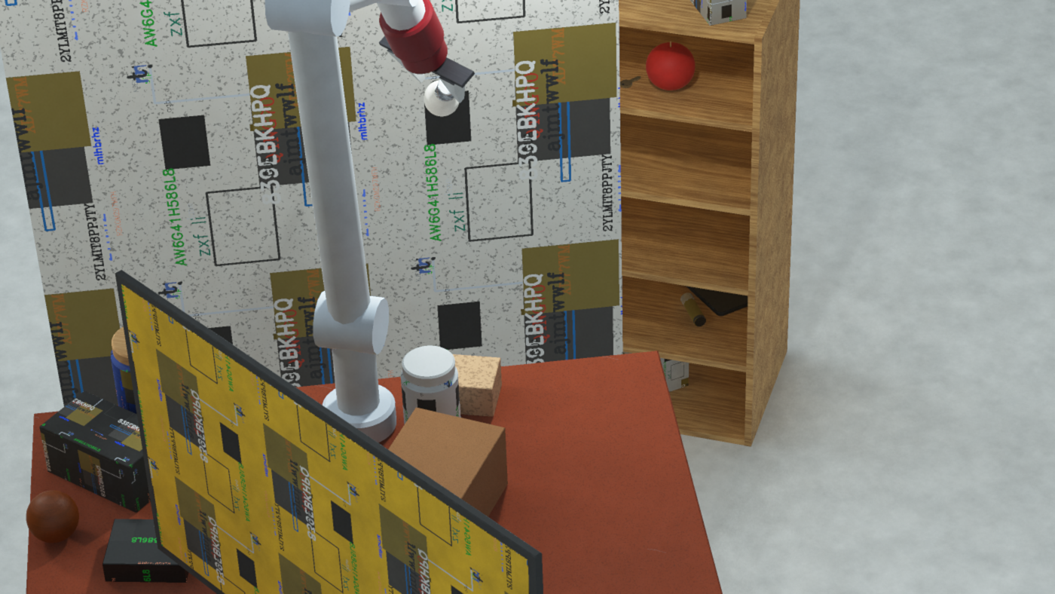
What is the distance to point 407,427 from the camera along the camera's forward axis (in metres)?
2.853

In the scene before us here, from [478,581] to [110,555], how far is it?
2.176ft

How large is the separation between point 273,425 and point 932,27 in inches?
128.24

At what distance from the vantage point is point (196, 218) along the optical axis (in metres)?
3.325

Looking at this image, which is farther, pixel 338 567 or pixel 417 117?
pixel 417 117

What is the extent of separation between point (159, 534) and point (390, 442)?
35.1cm

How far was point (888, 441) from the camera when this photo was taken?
436.3cm

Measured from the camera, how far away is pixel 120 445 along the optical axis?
9.409 ft

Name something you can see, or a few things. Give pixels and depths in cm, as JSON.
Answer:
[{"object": "ball", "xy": [52, 516], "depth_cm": 280.7}]

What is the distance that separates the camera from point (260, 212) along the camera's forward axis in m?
3.332

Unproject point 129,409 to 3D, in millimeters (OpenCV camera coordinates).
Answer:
(-446, 126, 2935)

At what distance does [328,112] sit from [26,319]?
2.161m

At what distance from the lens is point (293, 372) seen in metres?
3.491

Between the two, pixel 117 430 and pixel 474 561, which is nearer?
pixel 474 561

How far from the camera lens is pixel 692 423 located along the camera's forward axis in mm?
4398

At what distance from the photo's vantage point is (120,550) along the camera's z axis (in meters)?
2.791

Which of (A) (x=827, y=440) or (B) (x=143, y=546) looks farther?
(A) (x=827, y=440)

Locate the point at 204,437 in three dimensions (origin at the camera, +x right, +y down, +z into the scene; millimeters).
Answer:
(-311, 135, 2525)
